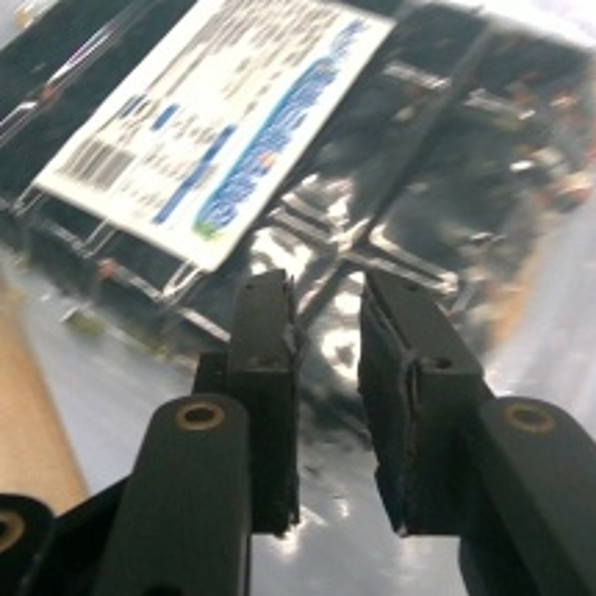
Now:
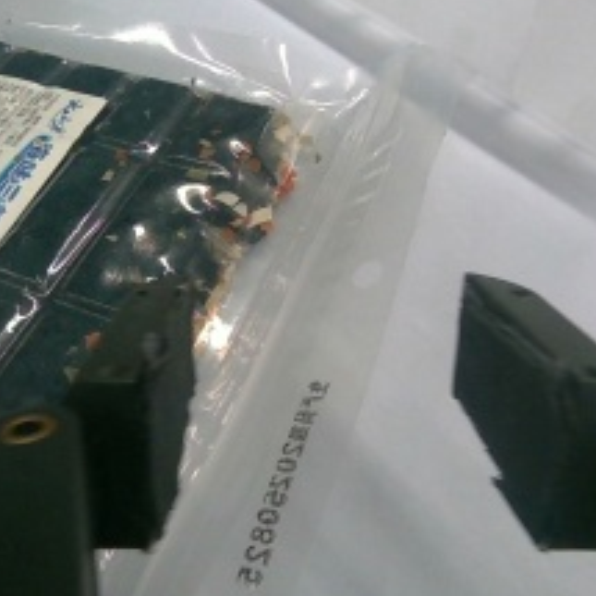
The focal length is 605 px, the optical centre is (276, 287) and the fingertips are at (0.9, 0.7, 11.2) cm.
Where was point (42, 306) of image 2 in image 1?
[340, 255]
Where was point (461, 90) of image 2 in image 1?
out of view
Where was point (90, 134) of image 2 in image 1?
[378, 62]
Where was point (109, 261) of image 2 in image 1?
[415, 215]
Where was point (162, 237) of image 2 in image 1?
[473, 194]
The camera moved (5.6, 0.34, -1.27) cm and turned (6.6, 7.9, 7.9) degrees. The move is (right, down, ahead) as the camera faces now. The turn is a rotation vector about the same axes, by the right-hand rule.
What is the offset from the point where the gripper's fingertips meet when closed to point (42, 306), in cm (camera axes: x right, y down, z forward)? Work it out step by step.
Same point in image 1: (340, 255)
Lens distortion: small
Corrected for the turn = (340, 255) rotated by (-6.6, -7.9, -7.9) degrees = (256, 322)
Disparity in x = 256 − 42 = 214 px
Pixels from centre = 256 − 276 = -20 px
Depth = (focal length × move right − pixels from centre × move ahead) / disparity = (605 × 5.6 − (-20) × (-1.27)) / 214 = (3388 − 25.4) / 214 = 3362.6 / 214 = 15.7 cm
Right of the camera = (x − centre x) × depth / focal length = (42 − 276) × 15.7 / 605 = -6.1 cm
Down from the camera = (y − centre y) × depth / focal length = (306 − 287) × 15.7 / 605 = 0.5 cm
From the fingertips = (right, down, depth) − fingertips = (-6.1, 0.5, 15.7) − (0.9, 0.7, 11.2) = (-7.0, -0.2, 4.5) cm
Between the fingers? no
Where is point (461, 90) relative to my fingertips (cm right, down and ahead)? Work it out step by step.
Same point in image 1: out of view, so can't triangulate
Estimated depth ≈ 21.9 cm
Right of the camera = (x − centre x) × depth / focal length = (461 − 276) × 21.9 / 605 = 6.7 cm
Down from the camera = (y − centre y) × depth / focal length = (90 − 287) × 21.9 / 605 = -7.1 cm
From the fingertips = (right, down, depth) − fingertips = (6.7, -7.1, 21.9) − (0.9, 0.7, 11.2) = (5.8, -7.8, 10.7) cm
Between the fingers? no
